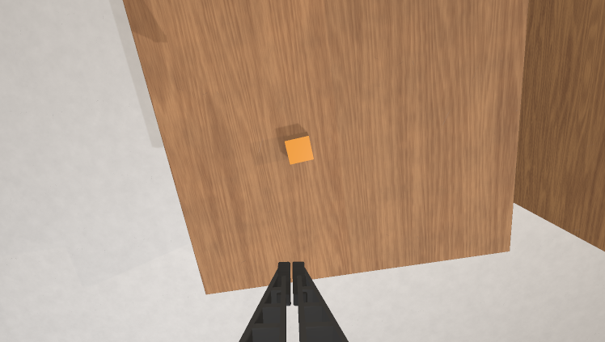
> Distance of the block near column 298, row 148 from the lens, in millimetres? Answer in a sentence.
I'd say 448 mm.
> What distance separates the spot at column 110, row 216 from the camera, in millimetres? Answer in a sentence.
I'd say 1410 mm.
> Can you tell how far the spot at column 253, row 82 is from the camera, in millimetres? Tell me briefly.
Roughly 452 mm from the viewpoint.
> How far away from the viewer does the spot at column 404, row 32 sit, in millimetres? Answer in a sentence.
The camera is 445 mm from the spot at column 404, row 32.
